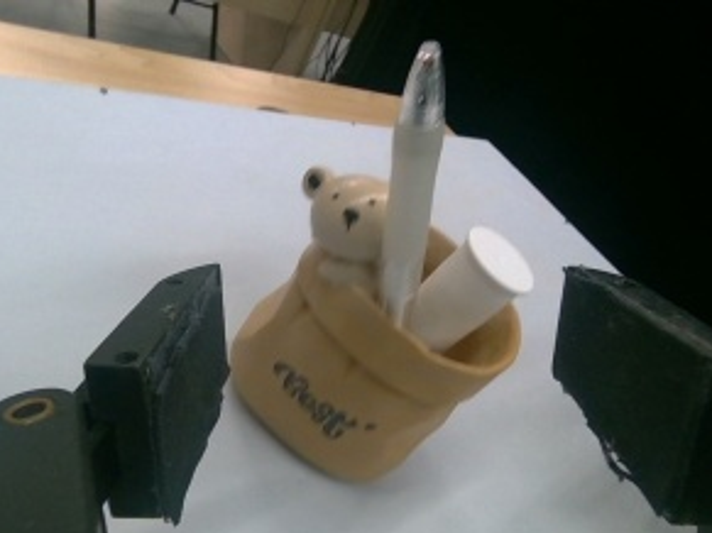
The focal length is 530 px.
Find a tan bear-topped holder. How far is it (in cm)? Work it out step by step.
Location: (343, 385)
Edge pixels: (289, 278), (447, 418)
Span in pixels = sqrt((447 - 289)^2 + (418 - 278)^2) = 211 px
True span ≈ 7.1 cm
Distance = focal length * true span / span in pixels = 530 * 7.1 / 211 = 17.8 cm
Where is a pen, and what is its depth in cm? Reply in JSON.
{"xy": [419, 130], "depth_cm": 11.8}
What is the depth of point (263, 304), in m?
0.211
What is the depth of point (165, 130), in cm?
31.1
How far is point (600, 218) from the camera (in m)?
1.089
